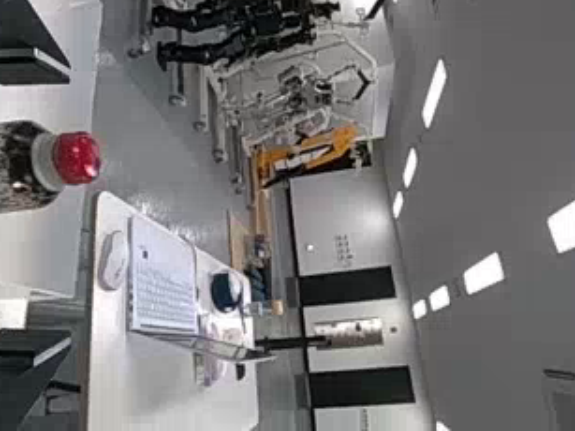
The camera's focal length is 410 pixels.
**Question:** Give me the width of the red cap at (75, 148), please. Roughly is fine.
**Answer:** 3cm

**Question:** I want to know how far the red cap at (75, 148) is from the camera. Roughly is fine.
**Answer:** 27cm

